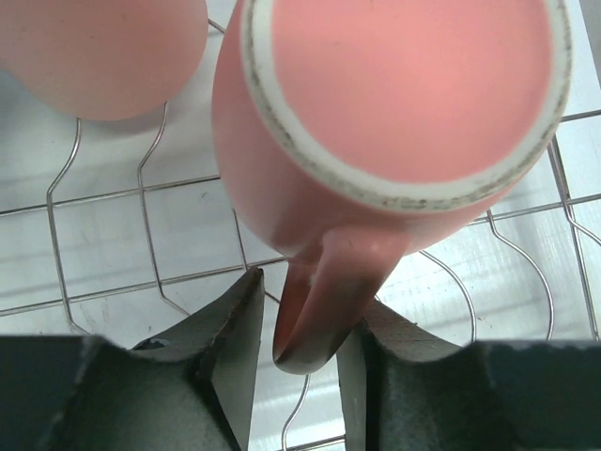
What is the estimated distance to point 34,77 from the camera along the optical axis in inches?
4.86

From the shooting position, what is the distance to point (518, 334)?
8.46 inches

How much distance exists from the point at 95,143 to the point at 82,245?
0.186 feet

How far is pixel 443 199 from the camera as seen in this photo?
6.4 centimetres

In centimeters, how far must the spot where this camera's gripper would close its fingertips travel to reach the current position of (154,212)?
10.0

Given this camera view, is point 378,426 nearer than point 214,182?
Yes

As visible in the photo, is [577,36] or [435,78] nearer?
[435,78]

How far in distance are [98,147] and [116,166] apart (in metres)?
0.01

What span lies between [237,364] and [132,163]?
0.15 meters

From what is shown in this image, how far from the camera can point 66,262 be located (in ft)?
0.64

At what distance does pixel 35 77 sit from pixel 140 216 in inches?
3.51

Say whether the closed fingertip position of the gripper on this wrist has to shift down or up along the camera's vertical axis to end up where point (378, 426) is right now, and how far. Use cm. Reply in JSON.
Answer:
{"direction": "down", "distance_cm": 1.9}

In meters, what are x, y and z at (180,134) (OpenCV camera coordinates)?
(-0.067, -0.053, 0.206)

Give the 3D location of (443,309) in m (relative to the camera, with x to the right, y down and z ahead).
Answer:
(0.082, 0.046, 0.212)

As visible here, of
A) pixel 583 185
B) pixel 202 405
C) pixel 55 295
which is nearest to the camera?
pixel 202 405

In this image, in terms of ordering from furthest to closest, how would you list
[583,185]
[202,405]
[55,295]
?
[583,185] → [55,295] → [202,405]

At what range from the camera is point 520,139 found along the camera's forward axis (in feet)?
0.21

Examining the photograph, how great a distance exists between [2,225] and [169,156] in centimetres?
9.5

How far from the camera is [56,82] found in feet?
0.41

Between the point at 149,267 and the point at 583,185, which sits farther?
the point at 583,185

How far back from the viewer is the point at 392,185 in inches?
2.52

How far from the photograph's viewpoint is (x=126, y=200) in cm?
20.1

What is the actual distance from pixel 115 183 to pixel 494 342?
208mm

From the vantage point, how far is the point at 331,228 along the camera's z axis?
0.07 meters

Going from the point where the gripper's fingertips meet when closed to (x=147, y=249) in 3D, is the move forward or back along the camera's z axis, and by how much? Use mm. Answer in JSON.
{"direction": "forward", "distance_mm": 50}

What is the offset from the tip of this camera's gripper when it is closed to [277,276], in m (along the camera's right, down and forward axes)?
(-0.013, 0.008, 0.054)

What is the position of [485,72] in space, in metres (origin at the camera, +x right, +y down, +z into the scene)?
(0.033, -0.028, 0.066)
